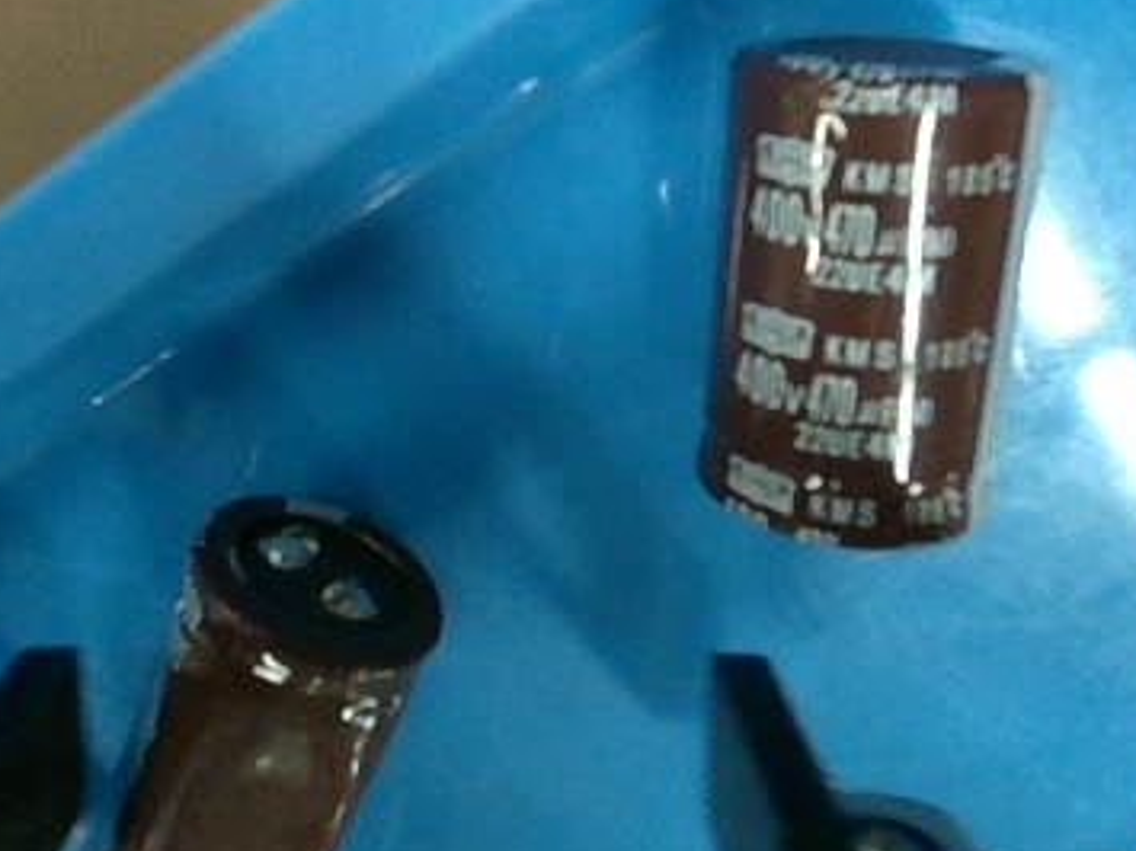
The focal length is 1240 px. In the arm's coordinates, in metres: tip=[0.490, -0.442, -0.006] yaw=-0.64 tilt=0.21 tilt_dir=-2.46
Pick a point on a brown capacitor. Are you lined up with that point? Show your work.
Brown capacitor: pixel (254, 785)
Spot straight below the gripper: (393, 738)
Offset right in the image ≈ -0.010 m
Offset up in the image ≈ 0.017 m, after correcting for the viewing angle (in raw pixels, the point is below the landing spot)
Image right, in the arm's axes = (cos(yaw), sin(yaw)) = (cos(-0.64), sin(-0.64)) = (0.802, -0.597)
Image up, in the arm's axes = (-sin(yaw), cos(yaw)) = (0.597, 0.802)
Move = offset right × image right + offset up × image up = -0.010 × (0.802, -0.597) + 0.017 × (0.597, 0.802) = (0.002, 0.020) m
Goal = tip + move = (0.490, -0.442) + (0.002, 0.020) = (0.492, -0.422) m
Distance to move = √(0.002² + 0.020²) = 0.02010 m
Lined up (within 0.02 m)? 0.02010 ≥ 0.02, so no
